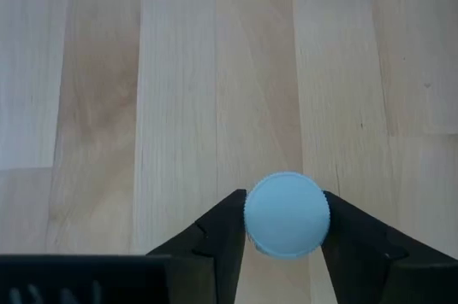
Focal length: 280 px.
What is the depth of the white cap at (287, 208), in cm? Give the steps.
Actual span ≈ 2.8 cm
Edges: (287, 172), (287, 257)
Span in pixels = 257 − 172 = 85 px
Distance from the camera = focal length × actual span / span in pixels = 280 × 2.8 / 85 = 9.2 cm
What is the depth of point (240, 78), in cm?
15.9
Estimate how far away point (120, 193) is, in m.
0.151
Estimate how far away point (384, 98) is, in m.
0.152
